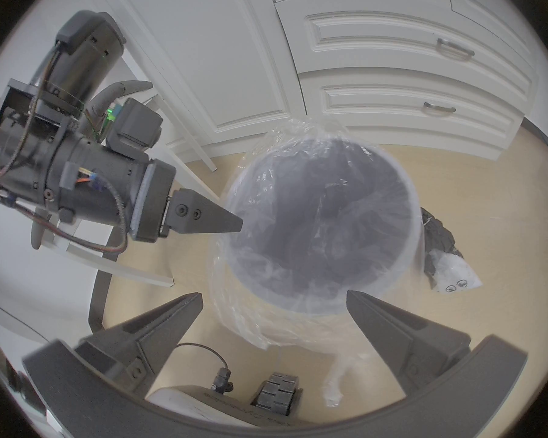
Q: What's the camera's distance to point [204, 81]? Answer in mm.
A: 350 mm
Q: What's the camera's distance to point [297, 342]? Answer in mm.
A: 297 mm
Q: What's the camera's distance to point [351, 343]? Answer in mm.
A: 263 mm
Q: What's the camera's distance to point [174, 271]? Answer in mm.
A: 487 mm
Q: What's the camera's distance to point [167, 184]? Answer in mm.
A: 82 mm
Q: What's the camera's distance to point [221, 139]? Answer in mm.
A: 576 mm
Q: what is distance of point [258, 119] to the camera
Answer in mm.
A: 472 mm
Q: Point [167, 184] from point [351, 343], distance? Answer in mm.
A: 408 mm
